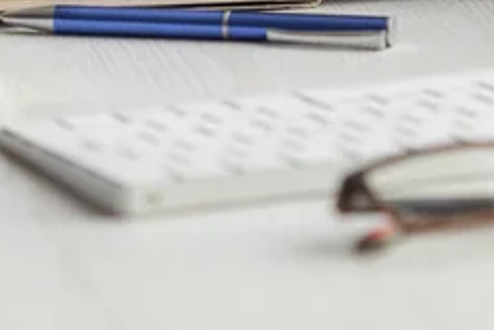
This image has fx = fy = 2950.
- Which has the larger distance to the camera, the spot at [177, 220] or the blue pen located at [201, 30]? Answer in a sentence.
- Comparing the spot at [177, 220] with the blue pen located at [201, 30], the object at greater depth is the blue pen located at [201, 30].
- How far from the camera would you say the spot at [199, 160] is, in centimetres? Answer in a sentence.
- The spot at [199, 160] is at a depth of 89 centimetres.
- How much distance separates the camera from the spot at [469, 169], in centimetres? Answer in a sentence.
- The range from the camera to the spot at [469, 169] is 85 centimetres.
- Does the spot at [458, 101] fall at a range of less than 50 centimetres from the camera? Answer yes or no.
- no
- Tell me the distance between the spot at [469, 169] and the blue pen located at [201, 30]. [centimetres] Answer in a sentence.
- The 3D distance between the spot at [469, 169] and the blue pen located at [201, 30] comes to 20 centimetres.
